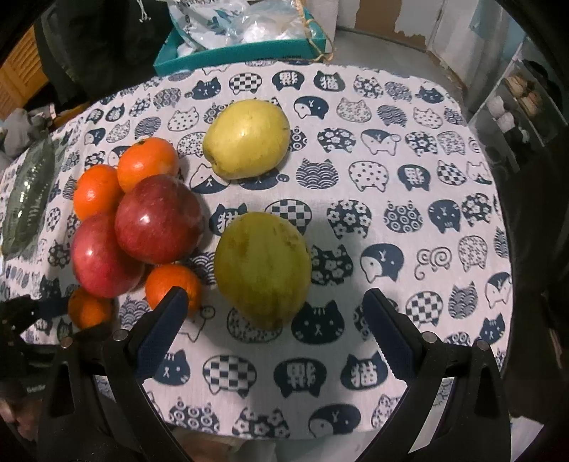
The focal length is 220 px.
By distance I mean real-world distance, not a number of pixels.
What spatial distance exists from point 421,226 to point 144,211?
0.229 meters

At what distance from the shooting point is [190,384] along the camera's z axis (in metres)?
0.129

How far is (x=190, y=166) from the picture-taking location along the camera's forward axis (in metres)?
0.214

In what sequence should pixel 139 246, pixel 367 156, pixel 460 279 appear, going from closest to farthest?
1. pixel 139 246
2. pixel 460 279
3. pixel 367 156

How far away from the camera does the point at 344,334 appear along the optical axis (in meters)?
0.153

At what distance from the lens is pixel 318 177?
0.667ft

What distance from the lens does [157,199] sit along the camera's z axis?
0.129 m

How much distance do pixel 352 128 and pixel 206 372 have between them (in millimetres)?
273

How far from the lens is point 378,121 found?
0.704ft

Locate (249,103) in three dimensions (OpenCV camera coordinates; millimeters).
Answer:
(-22, -105, 160)

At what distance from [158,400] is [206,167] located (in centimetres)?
22.5

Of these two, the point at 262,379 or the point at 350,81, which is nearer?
the point at 262,379

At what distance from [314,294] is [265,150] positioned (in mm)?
120

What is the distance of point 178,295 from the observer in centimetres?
9.9

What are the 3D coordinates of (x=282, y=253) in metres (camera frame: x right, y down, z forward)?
(0.004, 0.014, 0.124)

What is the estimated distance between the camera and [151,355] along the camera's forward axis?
0.067m

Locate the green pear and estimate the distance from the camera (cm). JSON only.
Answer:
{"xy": [262, 269], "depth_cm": 11.9}

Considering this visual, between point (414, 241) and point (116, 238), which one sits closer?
point (116, 238)
